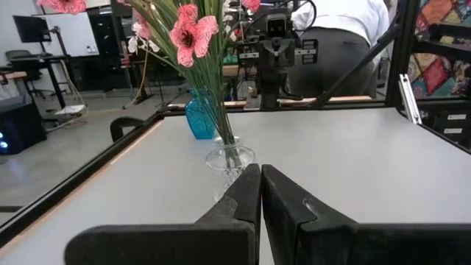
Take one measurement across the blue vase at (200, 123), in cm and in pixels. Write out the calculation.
Actual size ≈ 10.5 cm
Endpoints: (189, 101), (208, 138)
Apparent size = sqrt((208 - 189)^2 + (138 - 101)^2) = 42 px
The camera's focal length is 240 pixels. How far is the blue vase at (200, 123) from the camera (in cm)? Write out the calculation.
Distance from the camera = focal length * actual size / apparent size = 240 * 10.5 / 42 = 60.0 cm
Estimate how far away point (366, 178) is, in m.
0.410
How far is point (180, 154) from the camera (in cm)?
54.8
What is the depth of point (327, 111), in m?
0.750
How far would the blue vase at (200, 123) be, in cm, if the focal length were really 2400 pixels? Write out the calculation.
Distance from the camera = focal length * actual size / apparent size = 2400 * 10.5 / 42 = 600.0 cm
